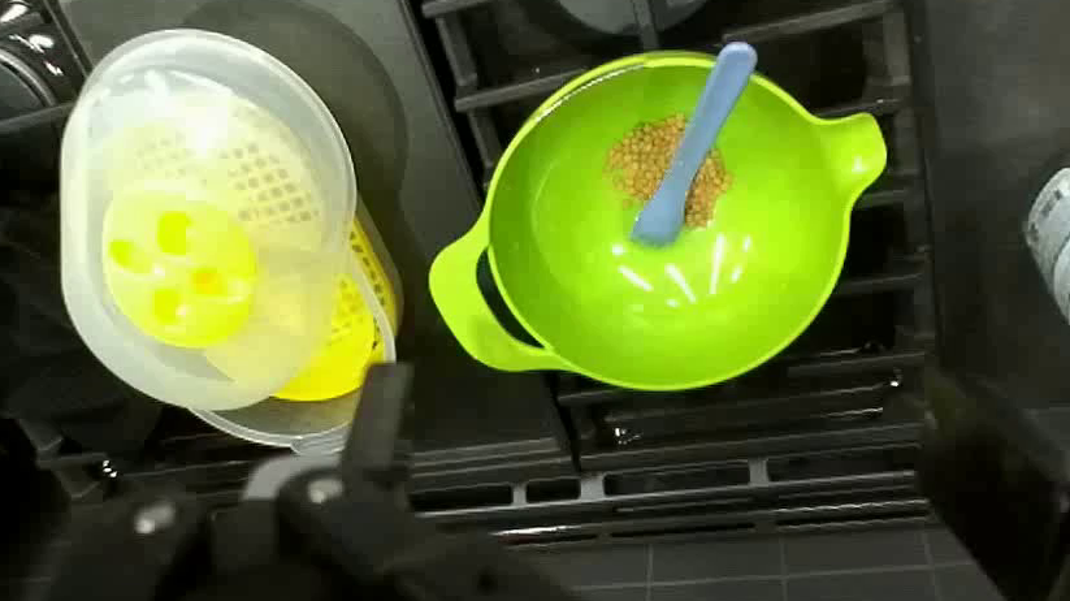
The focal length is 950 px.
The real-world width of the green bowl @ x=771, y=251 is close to 7.3 inches.
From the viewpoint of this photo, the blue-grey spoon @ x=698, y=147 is 19.3 inches away.
